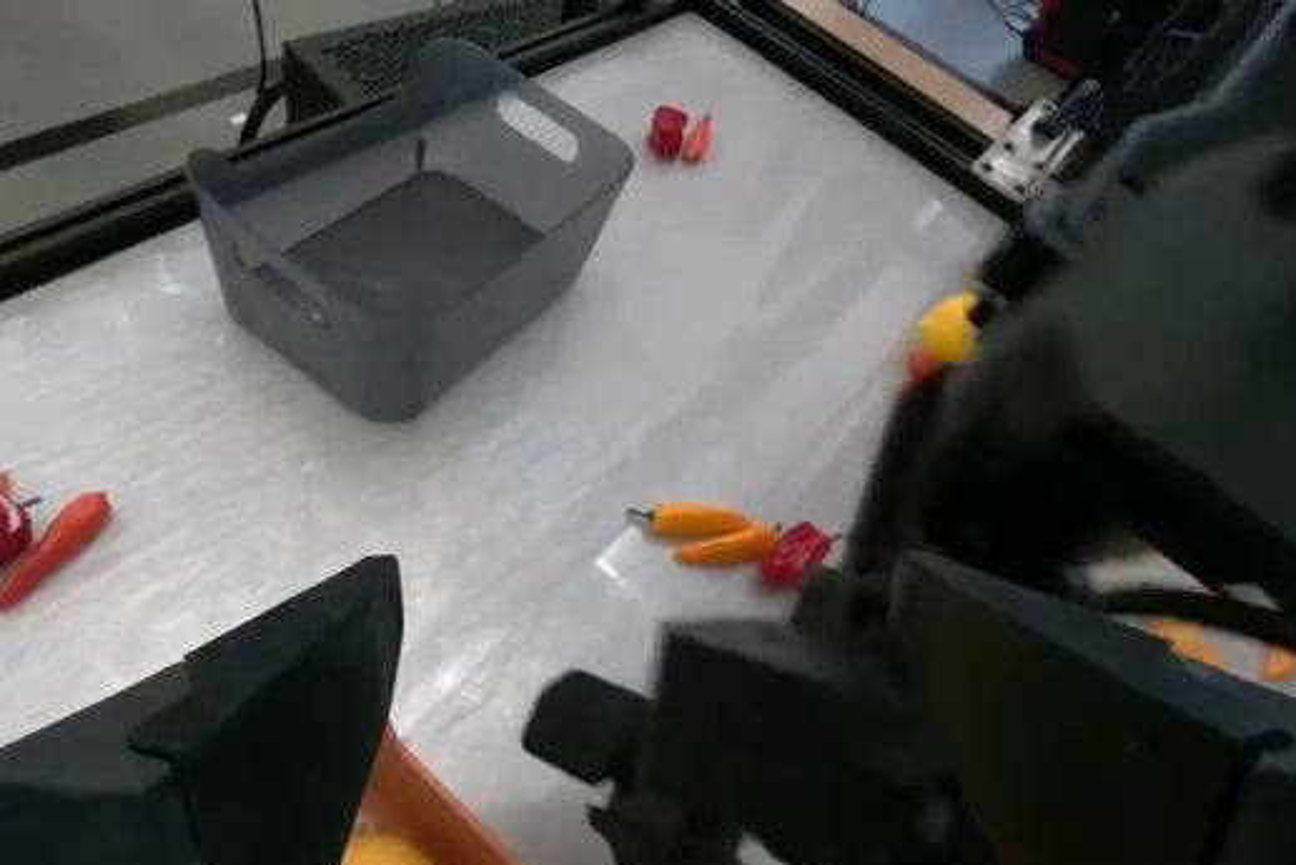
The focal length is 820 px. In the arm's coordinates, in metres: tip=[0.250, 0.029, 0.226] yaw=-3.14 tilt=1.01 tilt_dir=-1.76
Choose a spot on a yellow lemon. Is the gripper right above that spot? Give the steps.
Yellow lemon: at (392, 863)
Going straight down, the gripper lands at: (432, 853)
Gap right in the image ≈ -0.012 m
Gap up in the image ≈ -0.005 m
Image right, in the arm's axes = (cos(yaw), sin(yaw)) = (cos(-3.14), sin(-3.14)) = (-1.000, -0.002)
Image up, in the arm's axes = (-sin(yaw), cos(yaw)) = (0.002, -1.000)
Move = gap right × image right + gap up × image up = -0.012 × (-1.000, -0.002) + (-0.005) × (0.002, -1.000) = (0.012, 0.005) m
New position = tip + move = (0.250, 0.029) + (0.012, 0.005) = (0.262, 0.034) m
Length of the move = √(0.012² + 0.005²) = 0.013 m
Lined up (within 0.02 m)? 0.013 < 0.02, so yes
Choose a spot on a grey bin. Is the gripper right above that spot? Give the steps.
Grey bin: at (402, 229)
Going straight down, the gripper lands at: (432, 853)
Gap right in the image ≈ -0.044 m
Gap up in the image ≈ 0.334 m
Image right, in the arm's axes = (cos(yaw), sin(yaw)) = (cos(-3.14), sin(-3.14)) = (-1.000, -0.002)
Image up, in the arm's axes = (-sin(yaw), cos(yaw)) = (0.002, -1.000)
Move = gap right × image right + gap up × image up = -0.044 × (-1.000, -0.002) + 0.334 × (0.002, -1.000) = (0.045, -0.334) m
New position = tip + move = (0.250, 0.029) + (0.045, -0.334) = (0.295, -0.305) m
Length of the move = √(0.045² + (-0.334)²) = 0.337 m
Lined up (within 0.02 m)? 0.337 ≥ 0.02, so no
